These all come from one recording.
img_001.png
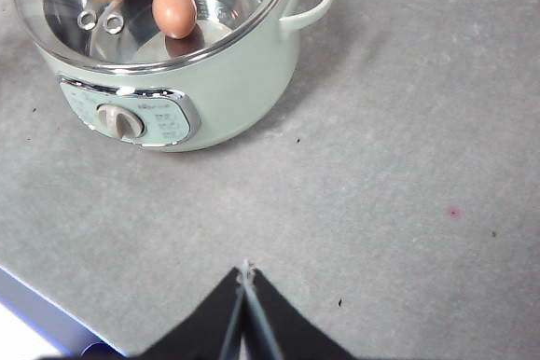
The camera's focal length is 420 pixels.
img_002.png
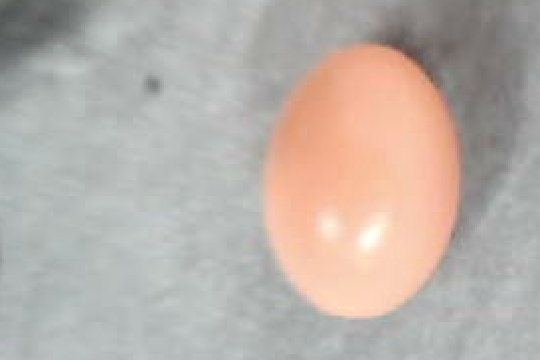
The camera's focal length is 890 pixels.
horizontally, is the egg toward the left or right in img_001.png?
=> left
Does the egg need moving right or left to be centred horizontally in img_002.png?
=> left
